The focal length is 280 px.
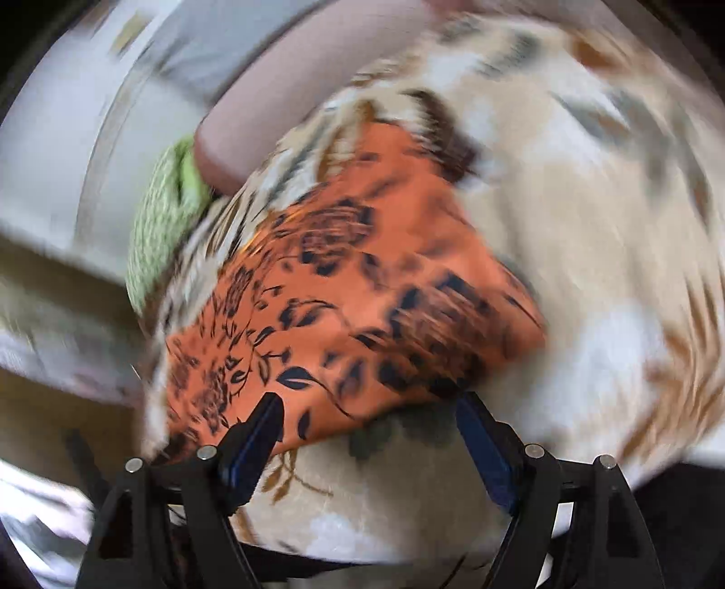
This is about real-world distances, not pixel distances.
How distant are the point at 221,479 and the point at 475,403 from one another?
0.293 feet

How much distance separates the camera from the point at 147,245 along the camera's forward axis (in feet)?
2.020

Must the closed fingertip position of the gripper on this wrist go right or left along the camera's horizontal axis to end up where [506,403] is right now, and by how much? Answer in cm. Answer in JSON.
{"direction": "right", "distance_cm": 7.0}

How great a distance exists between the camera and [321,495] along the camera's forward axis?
6.86 inches

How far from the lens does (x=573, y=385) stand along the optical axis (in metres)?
0.103

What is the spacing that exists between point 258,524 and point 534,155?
1.314 feet

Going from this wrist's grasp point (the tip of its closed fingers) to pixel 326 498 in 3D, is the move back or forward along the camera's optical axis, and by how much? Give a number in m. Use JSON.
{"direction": "forward", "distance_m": 0.042}

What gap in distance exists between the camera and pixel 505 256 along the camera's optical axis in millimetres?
146

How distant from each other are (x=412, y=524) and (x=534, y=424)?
9.3 cm

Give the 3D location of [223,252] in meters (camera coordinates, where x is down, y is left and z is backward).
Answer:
(-0.123, 0.267, -0.466)

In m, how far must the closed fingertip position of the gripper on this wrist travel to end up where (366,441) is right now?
0.058

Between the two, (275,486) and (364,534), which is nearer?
(364,534)

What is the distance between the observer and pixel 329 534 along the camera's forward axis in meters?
0.162

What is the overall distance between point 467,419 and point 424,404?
2.39 inches

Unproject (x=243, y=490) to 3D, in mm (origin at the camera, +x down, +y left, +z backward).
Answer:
(51, 36, -66)

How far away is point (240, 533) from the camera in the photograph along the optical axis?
22.5 cm

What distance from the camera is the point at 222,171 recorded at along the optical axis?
593 mm

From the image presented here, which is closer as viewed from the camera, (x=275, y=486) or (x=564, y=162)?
(x=564, y=162)

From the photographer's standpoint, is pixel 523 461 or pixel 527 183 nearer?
pixel 523 461

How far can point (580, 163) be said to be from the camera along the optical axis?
121 millimetres

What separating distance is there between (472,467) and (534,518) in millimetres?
90

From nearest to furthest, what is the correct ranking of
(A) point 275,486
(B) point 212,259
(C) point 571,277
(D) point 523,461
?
(D) point 523,461, (C) point 571,277, (A) point 275,486, (B) point 212,259

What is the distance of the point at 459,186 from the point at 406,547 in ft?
0.832

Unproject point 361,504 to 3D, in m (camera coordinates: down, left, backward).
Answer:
(0.124, 0.002, -0.155)

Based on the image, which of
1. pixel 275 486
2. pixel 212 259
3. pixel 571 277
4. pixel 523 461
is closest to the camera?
pixel 523 461

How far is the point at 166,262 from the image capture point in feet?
2.123

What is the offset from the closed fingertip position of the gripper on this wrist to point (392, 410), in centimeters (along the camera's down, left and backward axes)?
(2.0, -1.5, -3.3)
